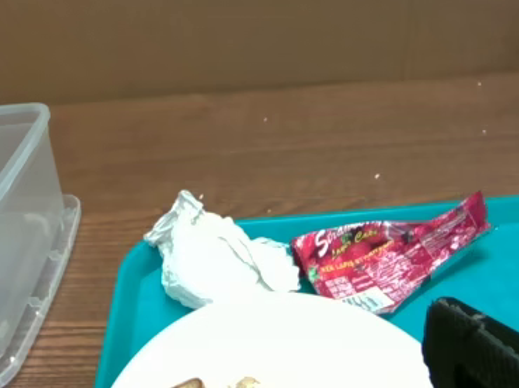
Aligning with the white plate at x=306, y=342. Lateral correction? Vertical correction in centimetres? Round it.
6 cm to the right, 14 cm down.
How far away along the pointing direction is the white plate from the gripper fingertips in centimetres? Round it.
Approx. 11 cm.
The gripper must shift which way to line up with the red wrapper, left or right?
Right.
